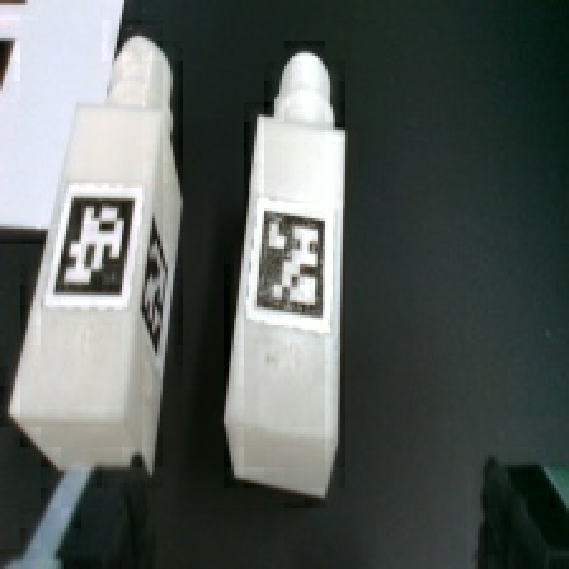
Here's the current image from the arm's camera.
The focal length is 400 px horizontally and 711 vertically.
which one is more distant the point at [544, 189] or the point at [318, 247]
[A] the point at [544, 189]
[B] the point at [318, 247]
[A] the point at [544, 189]
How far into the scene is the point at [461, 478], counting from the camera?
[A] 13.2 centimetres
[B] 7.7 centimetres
[A] 13.2 centimetres
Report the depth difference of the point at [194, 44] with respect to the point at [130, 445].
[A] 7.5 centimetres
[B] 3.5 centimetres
[A] 7.5 centimetres
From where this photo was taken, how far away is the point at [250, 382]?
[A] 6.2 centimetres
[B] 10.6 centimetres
[B] 10.6 centimetres
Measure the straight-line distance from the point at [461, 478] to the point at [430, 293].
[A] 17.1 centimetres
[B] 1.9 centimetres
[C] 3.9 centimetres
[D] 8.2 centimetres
[C] 3.9 centimetres
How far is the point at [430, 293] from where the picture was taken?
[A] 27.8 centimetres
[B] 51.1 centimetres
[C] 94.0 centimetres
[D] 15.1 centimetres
[D] 15.1 centimetres
